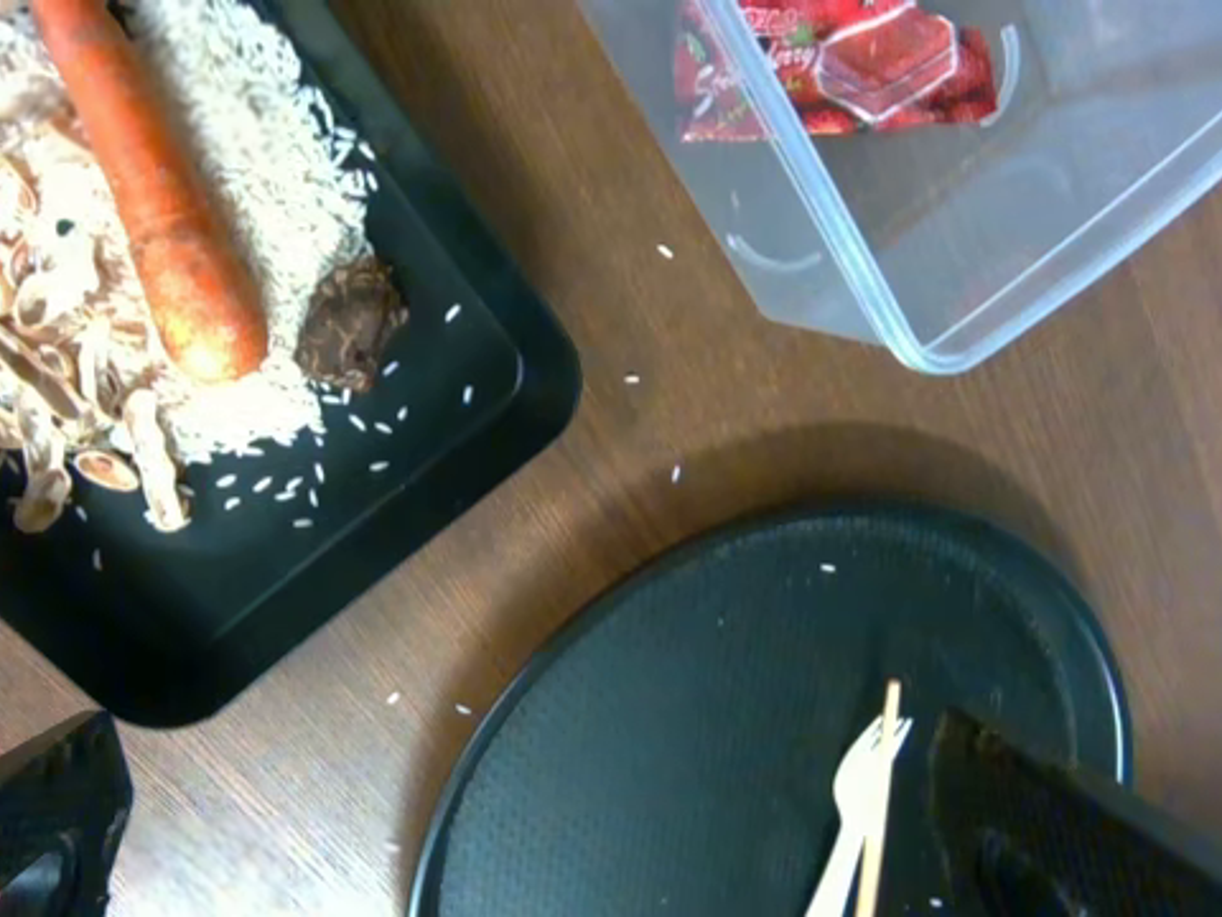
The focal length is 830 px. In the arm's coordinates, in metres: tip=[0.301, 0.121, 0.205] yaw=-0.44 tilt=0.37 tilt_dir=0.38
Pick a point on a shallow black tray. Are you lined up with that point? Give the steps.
Shallow black tray: at (444, 436)
Where the gripper would land: (380, 447)
Offset right in the picture: about 0.024 m
Offset up in the picture: about 0.003 m
Picture right, in the arm's axes = (cos(yaw), sin(yaw)) = (cos(-0.44), sin(-0.44)) = (0.905, -0.426)
Picture up, in the arm's axes = (-sin(yaw), cos(yaw)) = (0.426, 0.905)
Move = offset right * picture right + offset up * picture up = 0.024 * (0.905, -0.426) + 0.003 * (0.426, 0.905) = (0.023, -0.008) m
Goal = tip + move = (0.301, 0.121) + (0.023, -0.008) = (0.324, 0.113) m
Distance to move = sqrt(0.023^2 + (-0.008)^2) = 0.024 m
Lined up (within 0.02 m)? 0.024 >= 0.02, so no
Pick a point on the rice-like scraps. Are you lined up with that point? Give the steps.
Rice-like scraps: at (268, 154)
Where the gripper would land: (380, 447)
Offset right in the picture: about -0.033 m
Offset up in the picture: about 0.097 m
Picture right, in the arm's axes = (cos(yaw), sin(yaw)) = (cos(-0.44), sin(-0.44)) = (0.905, -0.426)
Picture up, in the arm's axes = (-sin(yaw), cos(yaw)) = (0.426, 0.905)
Move = offset right * picture right + offset up * picture up = -0.033 * (0.905, -0.426) + 0.097 * (0.426, 0.905) = (0.011, 0.102) m
Goal = tip + move = (0.301, 0.121) + (0.011, 0.102) = (0.312, 0.223) m
Distance to move = sqrt(0.011^2 + 0.102^2) = 0.103 m
Lined up (within 0.02 m)? 0.103 >= 0.02, so no
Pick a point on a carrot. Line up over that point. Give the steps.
Carrot: at (156, 189)
Where the gripper would land: (380, 447)
Offset right in the picture: about -0.064 m
Offset up in the picture: about 0.082 m
Picture right, in the arm's axes = (cos(yaw), sin(yaw)) = (cos(-0.44), sin(-0.44)) = (0.905, -0.426)
Picture up, in the arm's axes = (-sin(yaw), cos(yaw)) = (0.426, 0.905)
Move = offset right * picture right + offset up * picture up = -0.064 * (0.905, -0.426) + 0.082 * (0.426, 0.905) = (-0.023, 0.101) m
Goal = tip + move = (0.301, 0.121) + (-0.023, 0.101) = (0.278, 0.222) m
Distance to move = sqrt((-0.023)^2 + 0.101^2) = 0.104 m
Lined up to begin with (within 0.02 m)? 0.104 >= 0.02, so no
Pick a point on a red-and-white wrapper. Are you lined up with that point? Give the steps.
Red-and-white wrapper: at (823, 59)
Where the gripper would land: (380, 447)
Offset right in the picture: about 0.163 m
Offset up in the picture: about 0.141 m
Picture right, in the arm's axes = (cos(yaw), sin(yaw)) = (cos(-0.44), sin(-0.44)) = (0.905, -0.426)
Picture up, in the arm's axes = (-sin(yaw), cos(yaw)) = (0.426, 0.905)
Move = offset right * picture right + offset up * picture up = 0.163 * (0.905, -0.426) + 0.141 * (0.426, 0.905) = (0.208, 0.058) m
Goal = tip + move = (0.301, 0.121) + (0.208, 0.058) = (0.509, 0.179) m
Distance to move = sqrt(0.208^2 + 0.058^2) = 0.216 m
Lined up (within 0.02 m)? 0.216 >= 0.02, so no
